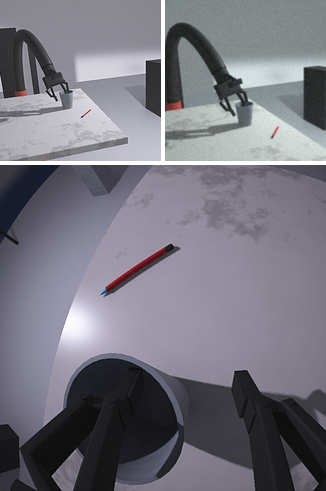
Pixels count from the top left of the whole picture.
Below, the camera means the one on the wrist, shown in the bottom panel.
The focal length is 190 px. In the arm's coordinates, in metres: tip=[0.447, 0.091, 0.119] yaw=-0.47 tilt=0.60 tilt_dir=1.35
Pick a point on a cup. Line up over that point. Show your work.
Cup: at (148, 420)
Spot straight below the gripper: (199, 376)
Gap right in the picture ≈ -0.050 m
Gap up in the picture ≈ -0.049 m
Picture right, in the arm's axes = (cos(yaw), sin(yaw)) = (cos(-0.47), sin(-0.47)) = (0.892, -0.453)
Picture up, in the arm's axes = (-sin(yaw), cos(yaw)) = (0.453, 0.892)
Move = gap right × picture right + gap up × picture up = -0.050 × (0.892, -0.453) + (-0.049) × (0.453, 0.892) = (-0.067, -0.021) m
Goal = tip + move = (0.447, 0.091) + (-0.067, -0.021) = (0.380, 0.070) m
Length of the move = √((-0.067)² + (-0.021)²) = 0.070 m
Lined up to begin with (within 0.02 m)? 0.070 ≥ 0.02, so no
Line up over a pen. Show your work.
Pen: at (137, 268)
Spot straight below the gripper: (199, 376)
Gap right in the picture ≈ -0.075 m
Gap up in the picture ≈ 0.122 m
Picture right, in the arm's axes = (cos(yaw), sin(yaw)) = (cos(-0.47), sin(-0.47)) = (0.892, -0.453)
Picture up, in the arm's axes = (-sin(yaw), cos(yaw)) = (0.453, 0.892)
Move = gap right × picture right + gap up × picture up = -0.075 × (0.892, -0.453) + 0.122 × (0.453, 0.892) = (-0.012, 0.143) m
Goal = tip + move = (0.447, 0.091) + (-0.012, 0.143) = (0.435, 0.234) m
Length of the move = √((-0.012)² + 0.143²) = 0.144 m
Lined up to begin with (within 0.02 m)? 0.144 ≥ 0.02, so no
